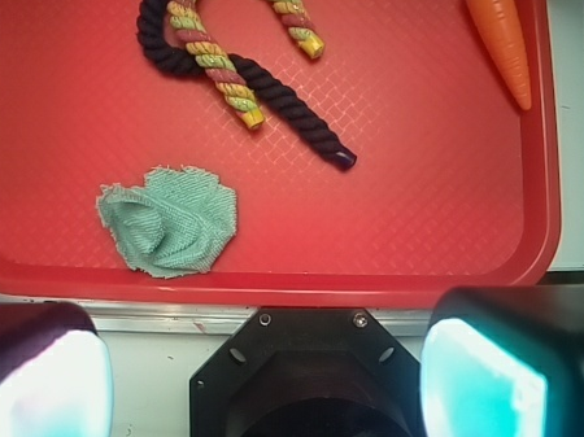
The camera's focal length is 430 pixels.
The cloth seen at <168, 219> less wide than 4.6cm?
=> no
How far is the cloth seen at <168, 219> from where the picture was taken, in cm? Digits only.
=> 26.9
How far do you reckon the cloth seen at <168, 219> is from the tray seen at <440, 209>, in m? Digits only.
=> 0.176
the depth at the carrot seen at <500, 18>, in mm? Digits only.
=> 269
